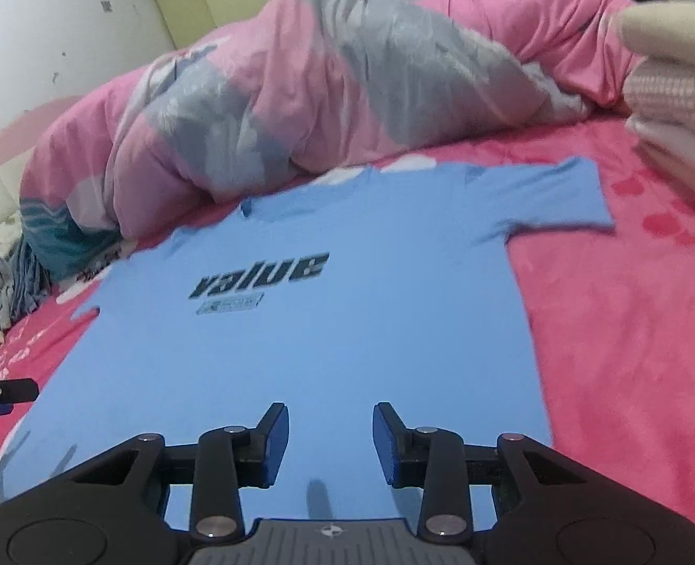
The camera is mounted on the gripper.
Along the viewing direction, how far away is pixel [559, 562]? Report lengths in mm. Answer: Pixel [559, 562] sits about 42 mm away.
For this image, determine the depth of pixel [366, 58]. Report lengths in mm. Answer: 530 mm or so.
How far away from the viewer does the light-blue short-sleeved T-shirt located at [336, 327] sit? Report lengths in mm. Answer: 285 mm, roughly.
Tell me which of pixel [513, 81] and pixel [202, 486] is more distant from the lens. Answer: I'd go with pixel [513, 81].
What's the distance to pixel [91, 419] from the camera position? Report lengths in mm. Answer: The camera is 278 mm from pixel [91, 419].
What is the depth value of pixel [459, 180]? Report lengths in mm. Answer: 445 mm, roughly.
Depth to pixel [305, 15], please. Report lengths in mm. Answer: Its depth is about 517 mm.
